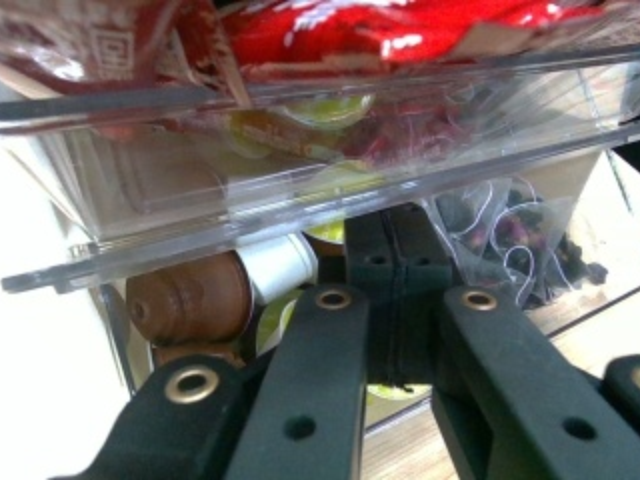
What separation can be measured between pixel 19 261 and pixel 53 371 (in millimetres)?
77

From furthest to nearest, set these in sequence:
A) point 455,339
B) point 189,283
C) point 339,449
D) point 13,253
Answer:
point 13,253
point 189,283
point 455,339
point 339,449

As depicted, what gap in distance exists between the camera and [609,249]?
0.801 feet

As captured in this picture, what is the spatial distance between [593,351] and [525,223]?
0.370 ft

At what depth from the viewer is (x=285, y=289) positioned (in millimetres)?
194

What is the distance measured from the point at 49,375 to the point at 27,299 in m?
0.05

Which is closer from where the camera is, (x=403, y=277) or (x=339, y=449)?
(x=339, y=449)

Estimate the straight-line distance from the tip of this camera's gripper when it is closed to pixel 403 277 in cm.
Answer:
2.5

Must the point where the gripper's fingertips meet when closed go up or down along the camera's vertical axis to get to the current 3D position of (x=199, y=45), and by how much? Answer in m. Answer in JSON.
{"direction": "up", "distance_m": 0.022}

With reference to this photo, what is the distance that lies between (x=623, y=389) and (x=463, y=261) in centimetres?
18.2

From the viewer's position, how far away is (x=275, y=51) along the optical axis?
46 millimetres

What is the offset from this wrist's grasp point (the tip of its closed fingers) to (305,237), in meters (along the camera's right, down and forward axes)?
(-0.024, -0.003, 0.078)

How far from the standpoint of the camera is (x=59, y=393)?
0.23 meters

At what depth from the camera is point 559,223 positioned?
24.5cm

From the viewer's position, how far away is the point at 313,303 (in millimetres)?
78

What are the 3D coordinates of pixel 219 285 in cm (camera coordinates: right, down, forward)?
(-4.0, 1.8, 17.6)

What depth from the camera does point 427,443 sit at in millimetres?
230

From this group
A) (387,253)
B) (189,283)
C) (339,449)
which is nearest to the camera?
(339,449)

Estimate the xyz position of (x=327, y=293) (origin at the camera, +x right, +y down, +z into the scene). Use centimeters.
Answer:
(0.1, 1.0, 8.1)

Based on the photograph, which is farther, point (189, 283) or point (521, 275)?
point (521, 275)

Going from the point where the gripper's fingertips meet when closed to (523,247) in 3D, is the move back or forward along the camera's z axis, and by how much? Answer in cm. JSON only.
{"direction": "forward", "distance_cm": 12.9}

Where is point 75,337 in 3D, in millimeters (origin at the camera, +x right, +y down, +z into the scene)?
(-132, 52, 243)

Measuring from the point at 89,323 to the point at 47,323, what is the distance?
0.02 metres

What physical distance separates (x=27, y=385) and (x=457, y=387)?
23.2 cm

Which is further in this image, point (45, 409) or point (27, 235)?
point (27, 235)

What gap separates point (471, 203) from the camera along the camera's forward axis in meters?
0.24

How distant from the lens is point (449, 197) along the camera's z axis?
23.0 centimetres
